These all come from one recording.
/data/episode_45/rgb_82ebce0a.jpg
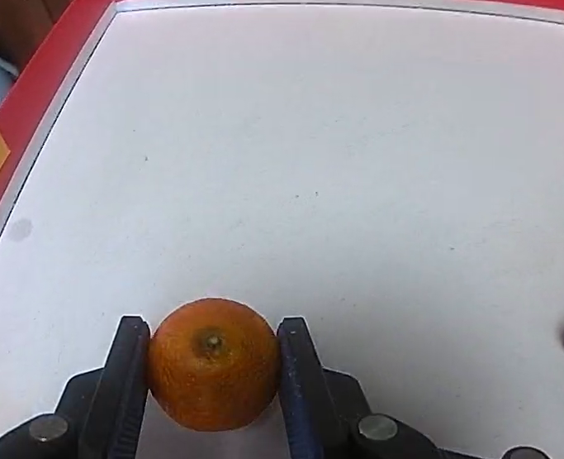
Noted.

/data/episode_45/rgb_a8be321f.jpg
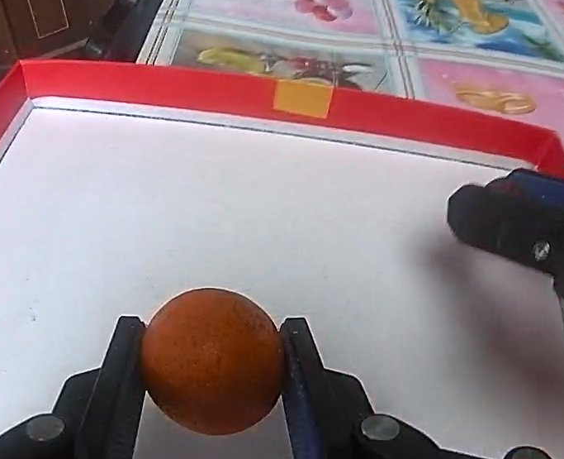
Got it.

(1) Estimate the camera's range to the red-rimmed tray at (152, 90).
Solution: ~216mm.
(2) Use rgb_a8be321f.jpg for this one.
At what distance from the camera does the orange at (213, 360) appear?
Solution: ~101mm.
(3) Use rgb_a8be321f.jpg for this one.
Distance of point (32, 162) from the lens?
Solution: ~202mm.
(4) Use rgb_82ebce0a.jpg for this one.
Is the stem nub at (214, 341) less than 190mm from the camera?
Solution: Yes.
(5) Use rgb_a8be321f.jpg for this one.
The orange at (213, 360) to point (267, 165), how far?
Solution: ~126mm.
